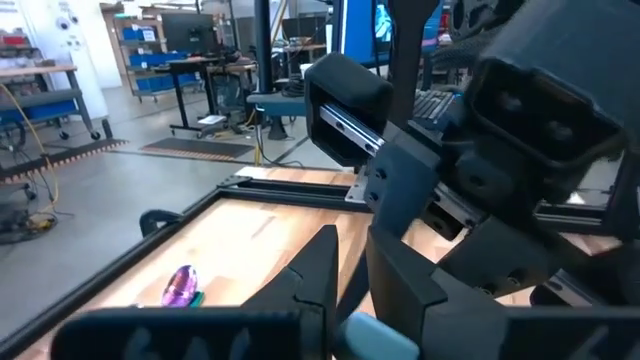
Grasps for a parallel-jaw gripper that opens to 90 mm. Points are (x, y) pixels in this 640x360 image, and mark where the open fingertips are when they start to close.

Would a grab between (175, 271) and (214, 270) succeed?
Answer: No

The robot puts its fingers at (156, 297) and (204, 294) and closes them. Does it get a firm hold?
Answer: Yes

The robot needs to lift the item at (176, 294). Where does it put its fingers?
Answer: [[154, 302], [206, 282]]

